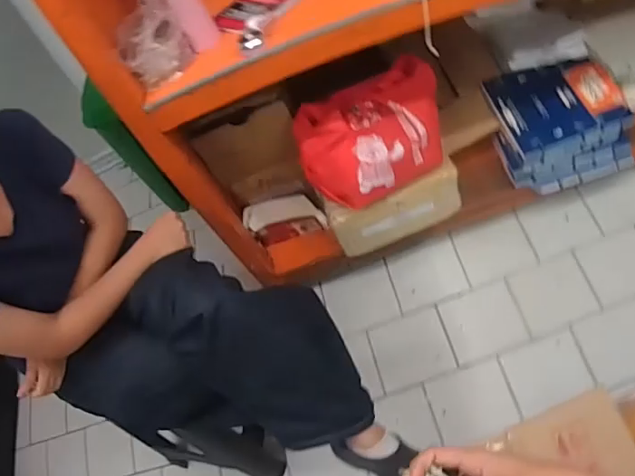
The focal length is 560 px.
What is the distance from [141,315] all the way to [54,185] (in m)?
0.253

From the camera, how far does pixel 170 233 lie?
91.9cm

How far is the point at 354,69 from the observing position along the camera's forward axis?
51.17 inches

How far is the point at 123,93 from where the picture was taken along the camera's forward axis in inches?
38.14

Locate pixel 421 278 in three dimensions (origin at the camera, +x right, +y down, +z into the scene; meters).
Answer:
(0.269, 0.106, 1.426)

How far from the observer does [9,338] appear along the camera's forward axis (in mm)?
750

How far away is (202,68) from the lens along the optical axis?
0.983 meters

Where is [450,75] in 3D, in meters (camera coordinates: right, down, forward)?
(0.339, -0.428, 1.390)

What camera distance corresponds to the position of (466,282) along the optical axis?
4.520ft

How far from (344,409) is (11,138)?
70.0 centimetres

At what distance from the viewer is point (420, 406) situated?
4.073ft

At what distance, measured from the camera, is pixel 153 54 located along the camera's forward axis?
2.980 ft

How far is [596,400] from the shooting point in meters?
0.667

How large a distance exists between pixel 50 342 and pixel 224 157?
2.031ft

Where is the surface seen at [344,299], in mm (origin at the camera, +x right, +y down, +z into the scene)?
(69, 161, 1462)
